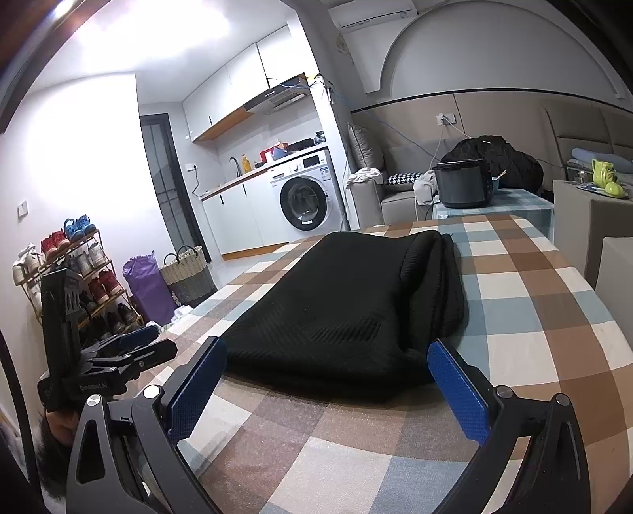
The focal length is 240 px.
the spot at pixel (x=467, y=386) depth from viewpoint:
2.8 in.
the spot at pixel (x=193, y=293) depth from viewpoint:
65.1 in.
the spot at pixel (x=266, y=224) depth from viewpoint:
101.9 in.
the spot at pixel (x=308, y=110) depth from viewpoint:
89.7 in.
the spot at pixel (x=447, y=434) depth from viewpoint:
5.3 in.
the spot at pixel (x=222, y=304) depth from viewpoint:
19.0 in.
